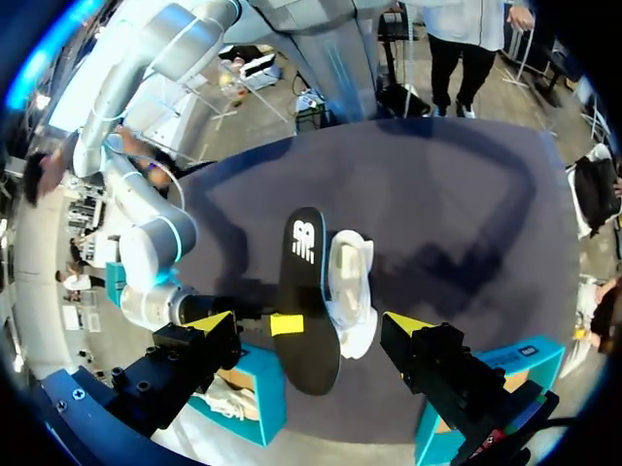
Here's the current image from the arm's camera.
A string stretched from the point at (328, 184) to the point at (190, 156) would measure 2.348 meters.
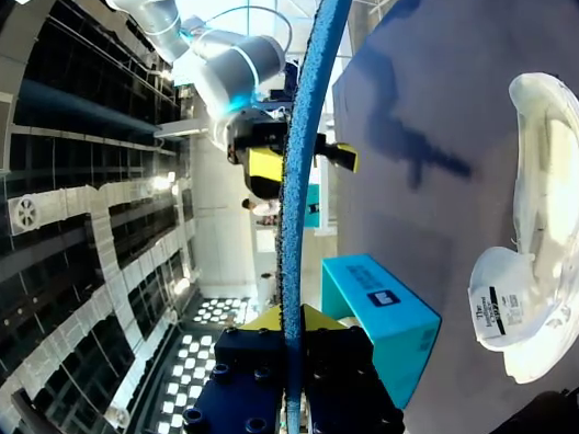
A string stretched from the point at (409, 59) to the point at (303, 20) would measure 3.019 meters.
